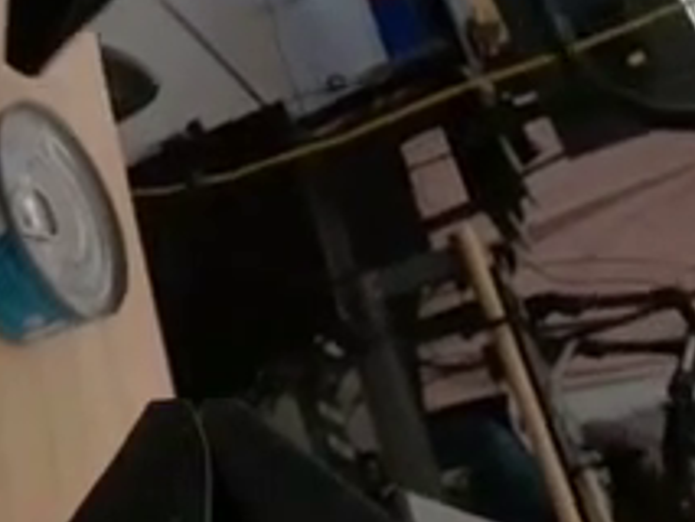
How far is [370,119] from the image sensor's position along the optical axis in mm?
3092

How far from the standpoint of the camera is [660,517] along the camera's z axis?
9.775ft

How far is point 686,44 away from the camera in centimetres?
306.5

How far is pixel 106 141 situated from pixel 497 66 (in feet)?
8.926

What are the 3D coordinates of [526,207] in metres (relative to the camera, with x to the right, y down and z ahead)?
(0.473, -0.151, 3.175)

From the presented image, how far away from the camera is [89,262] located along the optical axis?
38.7 cm

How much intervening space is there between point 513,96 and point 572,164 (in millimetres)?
570

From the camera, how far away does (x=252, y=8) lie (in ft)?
12.412

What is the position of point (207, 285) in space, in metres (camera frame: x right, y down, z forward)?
(-0.334, 0.057, 2.489)

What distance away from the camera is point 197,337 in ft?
8.027

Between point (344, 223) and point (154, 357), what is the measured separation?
2308mm

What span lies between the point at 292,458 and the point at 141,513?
0.016m

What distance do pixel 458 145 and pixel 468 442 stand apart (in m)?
0.905

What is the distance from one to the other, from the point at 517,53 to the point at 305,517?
10.422 ft

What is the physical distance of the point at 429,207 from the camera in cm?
313.3

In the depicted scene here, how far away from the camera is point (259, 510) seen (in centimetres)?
7.8

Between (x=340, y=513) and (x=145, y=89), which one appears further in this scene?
(x=145, y=89)

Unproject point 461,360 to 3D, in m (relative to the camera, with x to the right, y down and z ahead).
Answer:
(0.268, 0.253, 2.846)

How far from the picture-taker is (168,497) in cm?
7.9
